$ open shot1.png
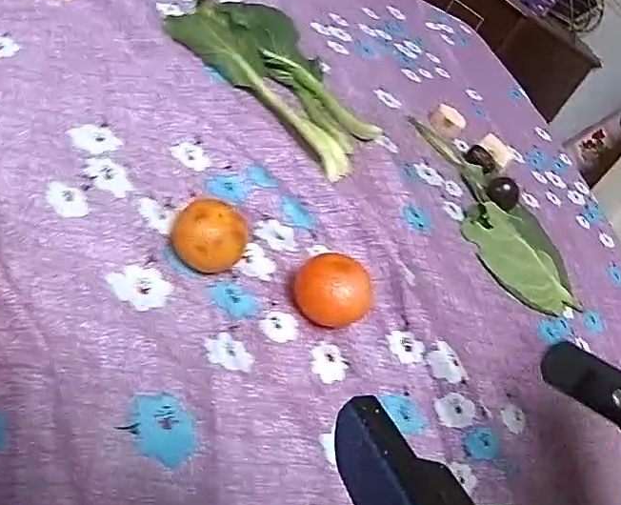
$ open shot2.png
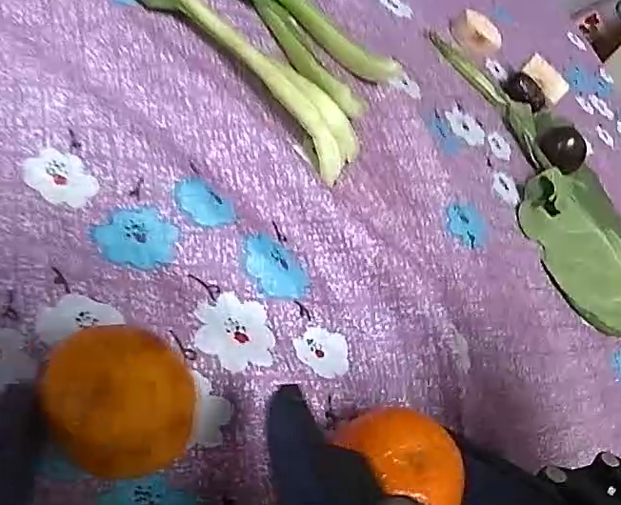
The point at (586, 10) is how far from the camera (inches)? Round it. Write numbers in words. Fifty-one inches.
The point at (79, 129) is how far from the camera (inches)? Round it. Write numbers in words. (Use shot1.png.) Eleven inches.
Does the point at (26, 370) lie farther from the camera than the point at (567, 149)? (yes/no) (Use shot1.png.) No.
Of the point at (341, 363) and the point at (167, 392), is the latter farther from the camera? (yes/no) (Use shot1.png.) No.
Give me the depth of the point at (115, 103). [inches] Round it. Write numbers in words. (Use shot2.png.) Seven inches.
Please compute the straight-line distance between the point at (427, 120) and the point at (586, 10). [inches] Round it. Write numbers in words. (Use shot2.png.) Fifty-three inches.
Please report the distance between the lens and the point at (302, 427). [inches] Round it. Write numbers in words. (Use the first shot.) Nine inches.
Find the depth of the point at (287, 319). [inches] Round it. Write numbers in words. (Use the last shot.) Seven inches.
